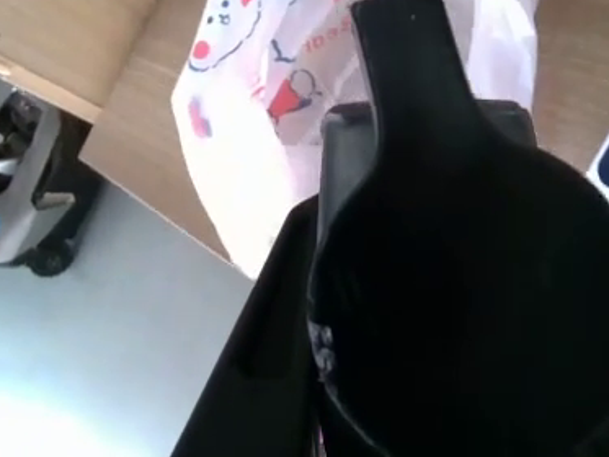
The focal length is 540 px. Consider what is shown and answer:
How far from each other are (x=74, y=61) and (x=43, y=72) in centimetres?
3.5

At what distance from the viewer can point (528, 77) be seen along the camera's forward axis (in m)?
0.32

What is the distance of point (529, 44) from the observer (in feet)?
1.05

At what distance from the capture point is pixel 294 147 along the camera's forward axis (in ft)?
1.38

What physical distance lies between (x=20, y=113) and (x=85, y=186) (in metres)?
0.35

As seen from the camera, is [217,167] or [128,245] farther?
[128,245]

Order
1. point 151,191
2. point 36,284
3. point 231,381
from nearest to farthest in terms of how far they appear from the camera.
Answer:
point 231,381 < point 151,191 < point 36,284

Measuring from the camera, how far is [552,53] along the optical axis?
0.36m

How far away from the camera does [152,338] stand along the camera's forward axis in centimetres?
152.1

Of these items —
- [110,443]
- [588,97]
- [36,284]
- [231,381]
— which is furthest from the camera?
[36,284]

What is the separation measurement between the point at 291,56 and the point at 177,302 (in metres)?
1.18

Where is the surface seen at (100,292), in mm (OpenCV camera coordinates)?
(-614, 199, 1699)

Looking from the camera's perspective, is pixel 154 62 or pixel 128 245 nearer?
pixel 154 62

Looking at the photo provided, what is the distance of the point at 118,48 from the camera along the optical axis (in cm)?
65.5

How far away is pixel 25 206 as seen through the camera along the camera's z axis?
5.310ft

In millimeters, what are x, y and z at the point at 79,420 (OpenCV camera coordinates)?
(-633, 548, 1574)

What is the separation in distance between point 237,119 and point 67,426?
152.1 centimetres

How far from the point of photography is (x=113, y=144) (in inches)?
24.80

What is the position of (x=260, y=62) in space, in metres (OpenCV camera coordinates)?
(-0.030, -0.118, 0.389)

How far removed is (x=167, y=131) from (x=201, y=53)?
247mm

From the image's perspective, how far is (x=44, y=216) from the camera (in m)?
1.66

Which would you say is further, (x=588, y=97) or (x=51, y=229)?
(x=51, y=229)

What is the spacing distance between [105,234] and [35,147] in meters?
0.33
